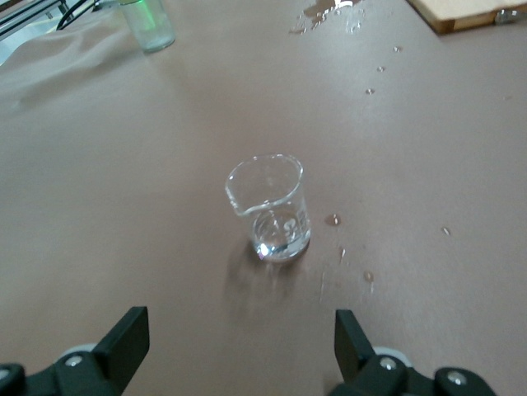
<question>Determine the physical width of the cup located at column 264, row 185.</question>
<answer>0.055 m</answer>
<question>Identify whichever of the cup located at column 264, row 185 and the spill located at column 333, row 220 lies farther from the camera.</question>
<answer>the cup</answer>
